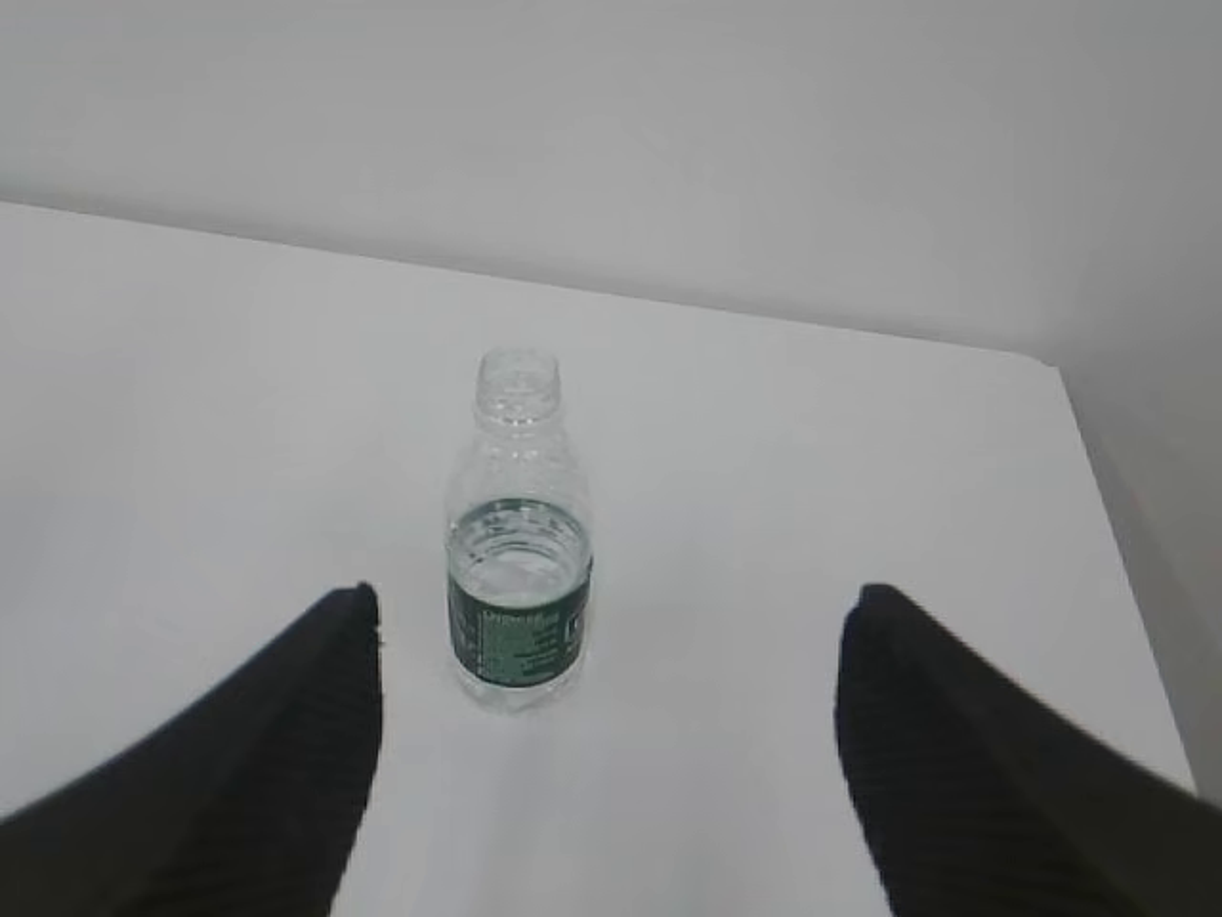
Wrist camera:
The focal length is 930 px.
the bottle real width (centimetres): 6
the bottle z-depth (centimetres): 36
